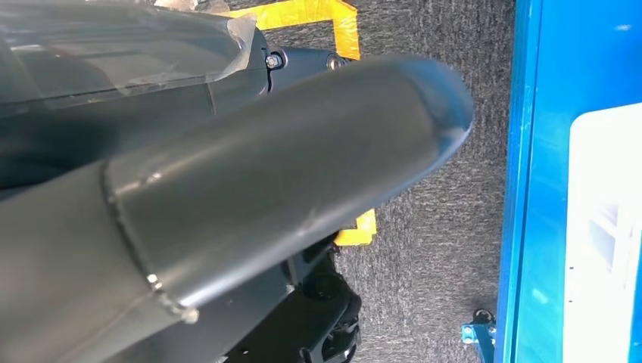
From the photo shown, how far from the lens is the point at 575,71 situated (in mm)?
337

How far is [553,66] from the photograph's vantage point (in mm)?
339

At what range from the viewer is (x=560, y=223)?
392 millimetres

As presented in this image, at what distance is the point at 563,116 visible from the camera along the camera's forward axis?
0.353 meters

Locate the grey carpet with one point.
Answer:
[439,250]

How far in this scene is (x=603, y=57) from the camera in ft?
1.084

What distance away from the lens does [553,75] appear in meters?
0.342
